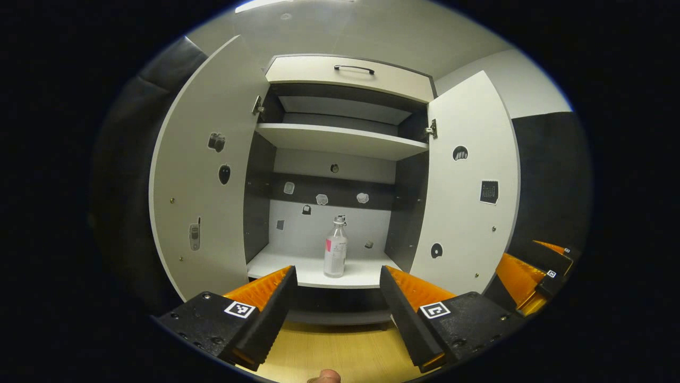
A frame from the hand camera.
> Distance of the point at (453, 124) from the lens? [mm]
302
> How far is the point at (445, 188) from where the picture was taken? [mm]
333
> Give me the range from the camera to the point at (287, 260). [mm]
508
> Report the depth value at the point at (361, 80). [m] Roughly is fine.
0.38
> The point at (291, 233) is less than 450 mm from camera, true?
No.
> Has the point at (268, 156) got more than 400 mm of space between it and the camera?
Yes.
